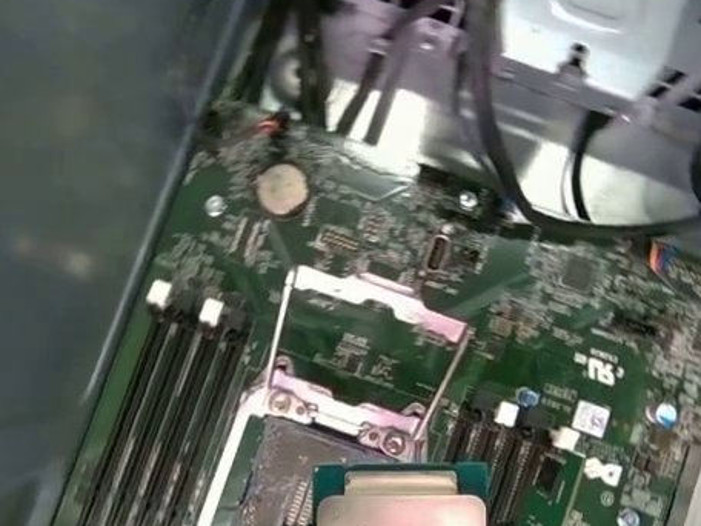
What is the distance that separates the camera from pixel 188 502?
0.755 ft

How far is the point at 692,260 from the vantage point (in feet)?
0.803

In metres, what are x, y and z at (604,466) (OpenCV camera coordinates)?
(0.100, 0.080, 0.232)

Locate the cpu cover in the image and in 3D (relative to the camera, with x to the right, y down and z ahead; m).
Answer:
(357,292), at (0.003, 0.012, 0.243)

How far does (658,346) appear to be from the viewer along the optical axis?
0.239 meters

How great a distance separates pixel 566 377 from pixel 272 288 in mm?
122

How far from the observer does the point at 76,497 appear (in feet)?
0.754

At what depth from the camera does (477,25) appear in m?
0.184

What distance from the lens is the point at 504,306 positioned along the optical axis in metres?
0.242

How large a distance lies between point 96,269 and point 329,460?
0.357ft

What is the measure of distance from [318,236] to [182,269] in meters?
0.056

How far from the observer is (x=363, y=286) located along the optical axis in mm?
243

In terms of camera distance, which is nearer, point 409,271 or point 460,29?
point 409,271

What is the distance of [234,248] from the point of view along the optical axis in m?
0.245

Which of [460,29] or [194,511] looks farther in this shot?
[460,29]

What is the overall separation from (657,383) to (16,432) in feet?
0.760

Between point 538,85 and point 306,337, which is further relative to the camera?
point 306,337

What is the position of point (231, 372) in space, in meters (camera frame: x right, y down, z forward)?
(-0.046, 0.042, 0.234)
